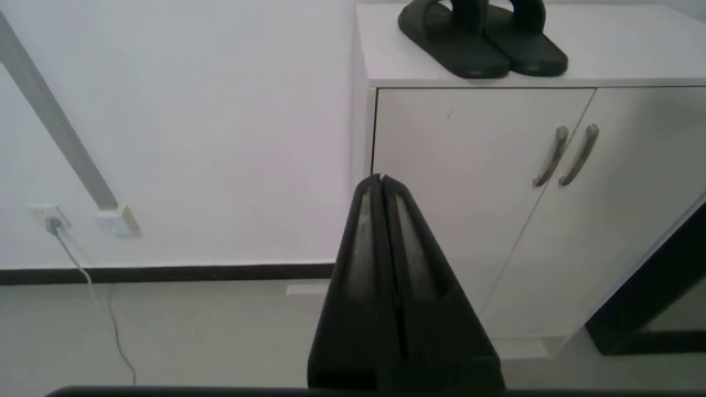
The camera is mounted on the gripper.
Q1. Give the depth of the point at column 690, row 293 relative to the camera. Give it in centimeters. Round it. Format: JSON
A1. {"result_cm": 63}

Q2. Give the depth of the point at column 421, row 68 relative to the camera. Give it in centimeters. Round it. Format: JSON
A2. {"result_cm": 35}

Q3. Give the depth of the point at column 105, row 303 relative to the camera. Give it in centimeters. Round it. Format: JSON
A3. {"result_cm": 88}

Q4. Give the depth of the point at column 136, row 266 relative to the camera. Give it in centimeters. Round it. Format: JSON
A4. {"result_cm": 88}

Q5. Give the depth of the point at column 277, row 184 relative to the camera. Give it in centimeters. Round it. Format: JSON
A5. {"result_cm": 73}

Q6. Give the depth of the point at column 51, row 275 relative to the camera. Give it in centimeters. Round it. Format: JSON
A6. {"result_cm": 88}

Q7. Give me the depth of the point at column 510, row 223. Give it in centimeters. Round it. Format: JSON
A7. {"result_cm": 49}

